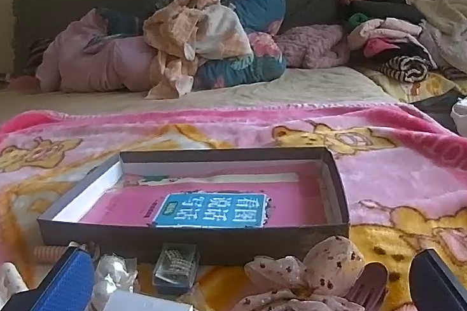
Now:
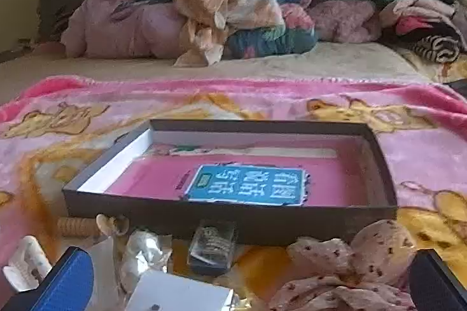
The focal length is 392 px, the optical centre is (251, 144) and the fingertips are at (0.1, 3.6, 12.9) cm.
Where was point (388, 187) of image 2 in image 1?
[342, 206]
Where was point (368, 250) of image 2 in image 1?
[319, 265]
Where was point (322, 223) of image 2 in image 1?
[278, 242]
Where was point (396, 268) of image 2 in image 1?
[346, 281]
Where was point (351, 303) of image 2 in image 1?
out of view
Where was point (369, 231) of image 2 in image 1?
[320, 248]
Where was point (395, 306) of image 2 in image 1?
out of view
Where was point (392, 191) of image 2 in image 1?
[345, 209]
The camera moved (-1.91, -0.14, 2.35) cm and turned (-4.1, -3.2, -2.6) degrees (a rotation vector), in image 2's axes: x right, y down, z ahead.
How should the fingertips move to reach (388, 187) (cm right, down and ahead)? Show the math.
Same point in image 1: (342, 206)
Lens distortion: too large to triangulate
Depth by eye ≈ 34.0 cm
Right of the camera ≈ 12.5 cm
Down from the camera ≈ 4.0 cm
From the fingertips = (right, down, depth) − fingertips = (12.5, 4.0, 34.0) − (0.1, 3.6, 12.9) = (12.4, 0.4, 21.1) cm
Is that point where the fingertips would close? no
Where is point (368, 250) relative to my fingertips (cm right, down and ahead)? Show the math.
Same point in image 1: (319, 265)
Lens distortion: too large to triangulate
Depth by eye ≈ 25.7 cm
Right of the camera ≈ 8.2 cm
Down from the camera ≈ 7.4 cm
From the fingertips = (right, down, depth) − fingertips = (8.2, 7.4, 25.7) − (0.1, 3.6, 12.9) = (8.1, 3.8, 12.8) cm
Is that point where the fingertips would close? no
